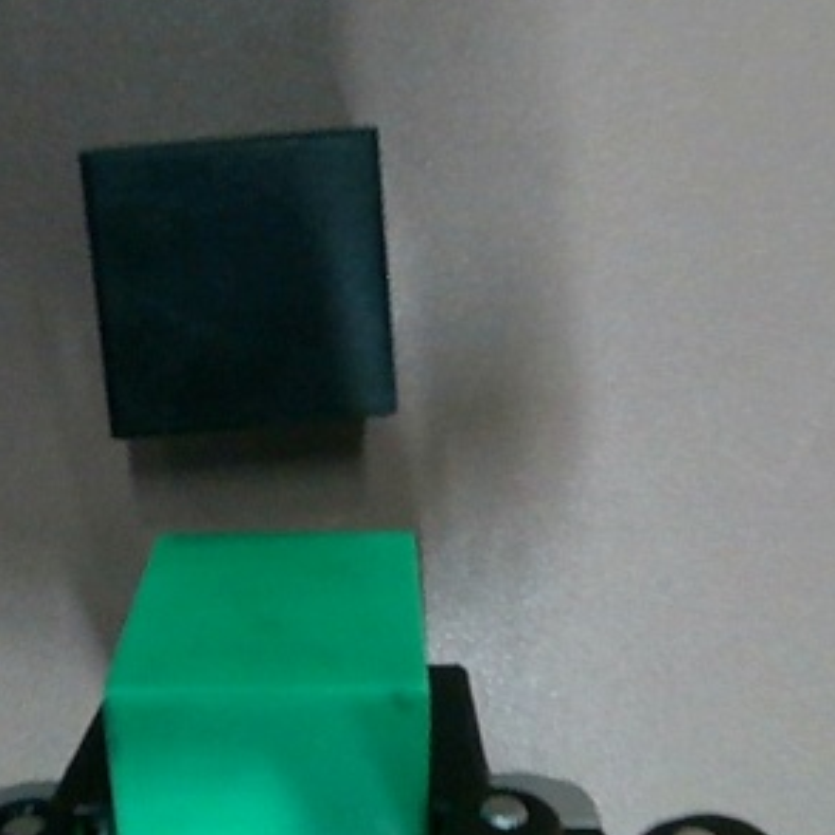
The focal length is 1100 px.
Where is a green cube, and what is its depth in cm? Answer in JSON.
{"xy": [271, 683], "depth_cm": 12.1}
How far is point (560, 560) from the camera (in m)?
0.17
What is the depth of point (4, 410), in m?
0.16
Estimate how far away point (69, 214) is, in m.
0.16
